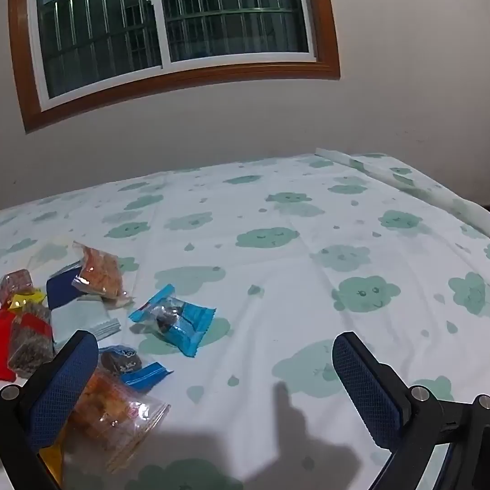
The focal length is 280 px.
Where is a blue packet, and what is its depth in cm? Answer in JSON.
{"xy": [181, 321], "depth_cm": 19.5}
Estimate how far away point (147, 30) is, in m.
1.06
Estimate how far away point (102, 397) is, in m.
0.15
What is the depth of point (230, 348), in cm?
19.2
